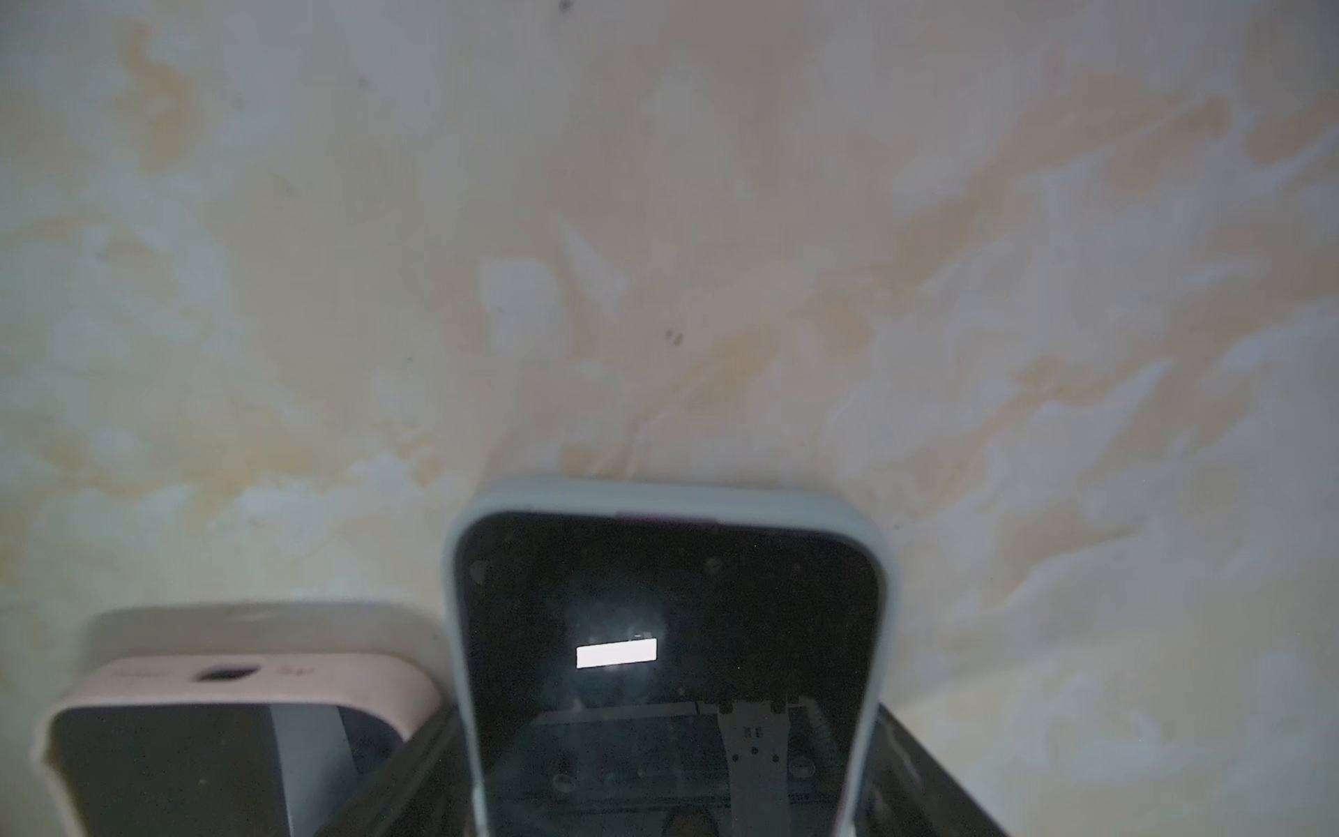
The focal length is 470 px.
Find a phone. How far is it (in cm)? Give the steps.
Position in the image: (671, 626)
Edge pixels: (452, 657), (888, 657)
Size in the image = 888 − 452 = 436 px
Actual size ≈ 7.3 cm
Distance = focal length × actual size / size in the image = 470 × 7.3 / 436 = 7.9 cm
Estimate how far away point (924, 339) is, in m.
0.073
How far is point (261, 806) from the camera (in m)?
0.097
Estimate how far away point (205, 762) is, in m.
0.094
